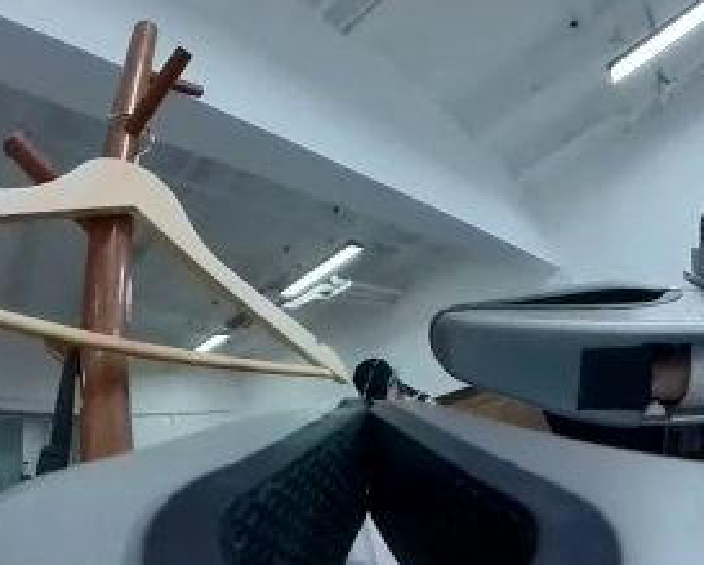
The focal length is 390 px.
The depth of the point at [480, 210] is 240.2cm.
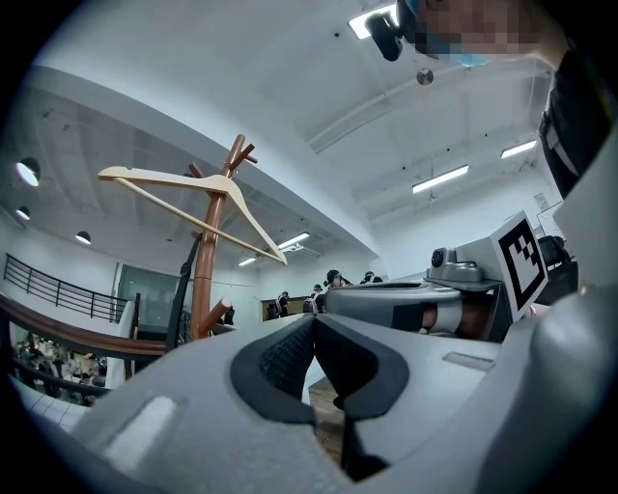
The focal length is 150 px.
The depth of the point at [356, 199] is 313.1cm.
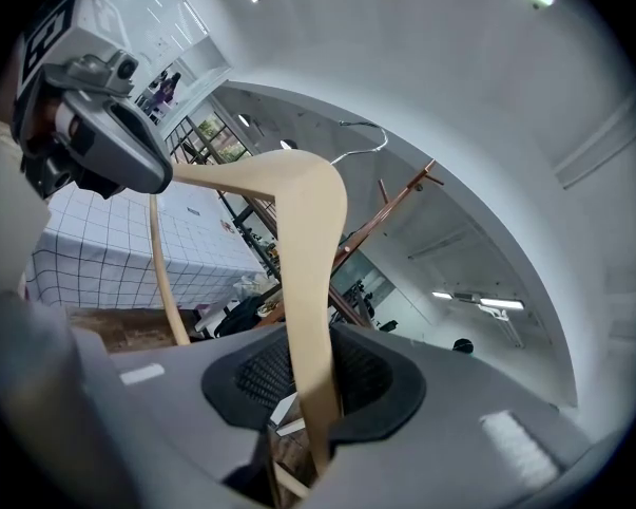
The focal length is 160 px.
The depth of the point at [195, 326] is 95.0cm.
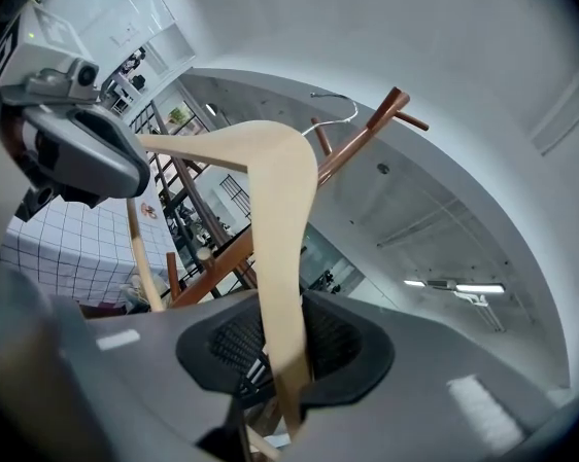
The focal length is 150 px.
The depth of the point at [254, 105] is 371.7cm.
